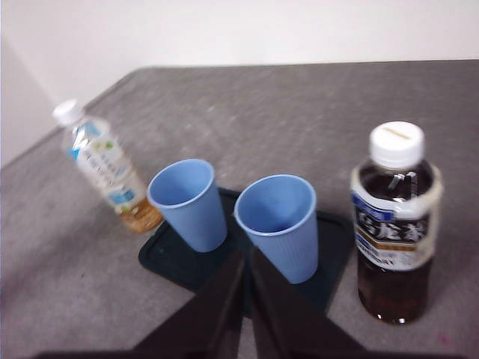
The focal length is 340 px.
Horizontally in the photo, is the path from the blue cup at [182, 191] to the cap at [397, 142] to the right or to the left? right
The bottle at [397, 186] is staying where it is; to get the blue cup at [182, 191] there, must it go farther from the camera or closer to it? closer
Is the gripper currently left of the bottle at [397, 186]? yes
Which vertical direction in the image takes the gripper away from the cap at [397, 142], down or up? down
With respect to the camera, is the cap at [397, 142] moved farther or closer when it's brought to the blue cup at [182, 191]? farther
